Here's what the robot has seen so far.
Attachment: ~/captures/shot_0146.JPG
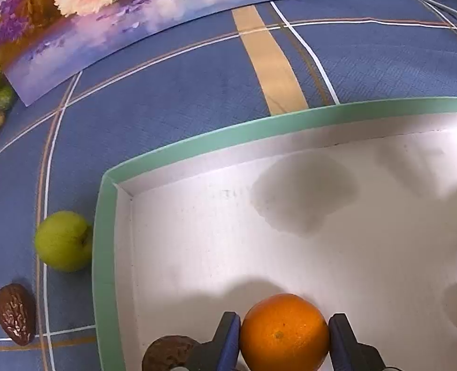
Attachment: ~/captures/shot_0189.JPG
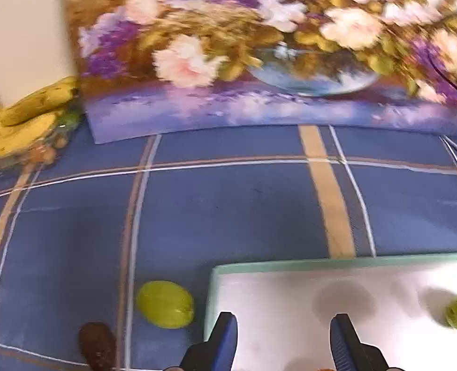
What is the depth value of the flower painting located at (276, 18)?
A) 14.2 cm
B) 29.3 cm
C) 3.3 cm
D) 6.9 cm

B)

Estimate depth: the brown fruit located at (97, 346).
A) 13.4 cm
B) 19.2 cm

B)

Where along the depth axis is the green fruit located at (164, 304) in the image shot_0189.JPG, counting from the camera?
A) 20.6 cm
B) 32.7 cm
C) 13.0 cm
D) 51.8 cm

A)

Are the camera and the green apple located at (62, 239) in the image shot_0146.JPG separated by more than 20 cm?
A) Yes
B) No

B)

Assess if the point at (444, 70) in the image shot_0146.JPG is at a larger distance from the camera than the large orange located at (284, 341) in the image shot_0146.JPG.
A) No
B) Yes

B)

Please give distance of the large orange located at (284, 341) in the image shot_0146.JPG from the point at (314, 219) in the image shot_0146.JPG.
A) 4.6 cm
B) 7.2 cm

B)

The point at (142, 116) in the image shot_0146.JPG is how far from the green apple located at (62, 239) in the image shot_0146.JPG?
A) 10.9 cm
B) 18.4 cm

A)

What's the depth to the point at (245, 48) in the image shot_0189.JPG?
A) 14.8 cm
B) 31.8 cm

B)

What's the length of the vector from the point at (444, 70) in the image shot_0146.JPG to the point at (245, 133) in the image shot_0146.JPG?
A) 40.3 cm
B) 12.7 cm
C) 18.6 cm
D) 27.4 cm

C)

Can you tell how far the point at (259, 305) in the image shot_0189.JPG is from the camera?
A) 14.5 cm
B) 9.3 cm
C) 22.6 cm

C)

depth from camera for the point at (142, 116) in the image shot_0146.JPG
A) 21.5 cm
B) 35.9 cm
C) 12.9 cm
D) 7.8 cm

A)

